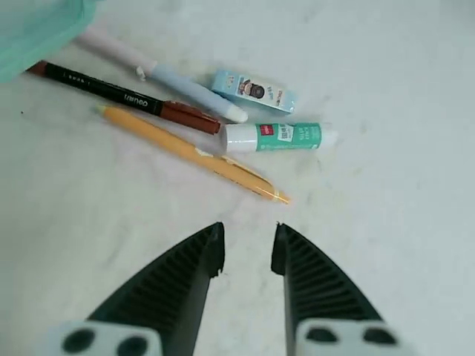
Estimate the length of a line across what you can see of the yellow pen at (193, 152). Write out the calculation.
Real size ≈ 15.6 cm
Edges: (98, 107), (289, 198)
Apparent size = √((289 - 98)² + (198 - 107)²) = 212 px
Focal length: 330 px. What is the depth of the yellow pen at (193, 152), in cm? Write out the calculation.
Distance from the camera = focal length × real size / apparent size = 330 × 15.6 / 212 = 24.3 cm
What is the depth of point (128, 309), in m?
0.087
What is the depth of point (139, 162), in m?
0.240
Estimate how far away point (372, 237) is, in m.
0.290
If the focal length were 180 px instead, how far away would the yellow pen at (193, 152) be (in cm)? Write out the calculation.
Distance from the camera = focal length × real size / apparent size = 180 × 15.6 / 212 = 13.2 cm
